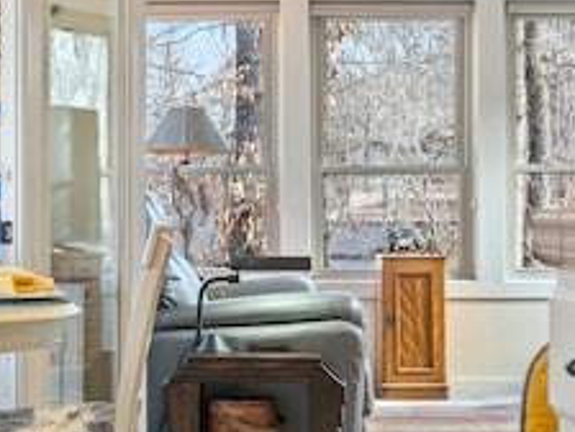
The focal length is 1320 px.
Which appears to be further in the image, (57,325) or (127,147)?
(127,147)

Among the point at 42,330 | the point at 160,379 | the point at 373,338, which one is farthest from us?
the point at 373,338

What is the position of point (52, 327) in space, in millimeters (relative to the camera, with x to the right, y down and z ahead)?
(-474, 225, 2624)

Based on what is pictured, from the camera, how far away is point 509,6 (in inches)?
317

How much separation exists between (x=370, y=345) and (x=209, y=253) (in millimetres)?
1111

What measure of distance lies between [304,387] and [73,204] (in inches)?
50.5

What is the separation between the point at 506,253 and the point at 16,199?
16.1ft

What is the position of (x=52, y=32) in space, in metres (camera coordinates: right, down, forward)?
(-0.68, -0.53, 3.79)

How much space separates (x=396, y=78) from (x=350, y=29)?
41cm

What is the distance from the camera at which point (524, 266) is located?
8032mm

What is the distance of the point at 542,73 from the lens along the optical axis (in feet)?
26.8

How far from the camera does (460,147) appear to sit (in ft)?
26.7

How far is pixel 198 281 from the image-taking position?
599cm

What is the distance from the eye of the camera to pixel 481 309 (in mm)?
7907

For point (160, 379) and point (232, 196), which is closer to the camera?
point (160, 379)

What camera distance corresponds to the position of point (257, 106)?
7956mm

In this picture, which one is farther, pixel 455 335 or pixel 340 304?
pixel 455 335

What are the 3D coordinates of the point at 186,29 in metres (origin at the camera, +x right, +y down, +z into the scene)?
(-0.61, -1.11, 7.90)

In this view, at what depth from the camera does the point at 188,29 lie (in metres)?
7.90

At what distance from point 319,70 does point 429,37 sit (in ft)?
2.34

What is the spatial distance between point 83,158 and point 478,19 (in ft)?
14.6

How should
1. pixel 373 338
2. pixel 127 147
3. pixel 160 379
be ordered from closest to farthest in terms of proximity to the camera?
pixel 127 147 < pixel 160 379 < pixel 373 338

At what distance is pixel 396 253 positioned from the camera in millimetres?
7916
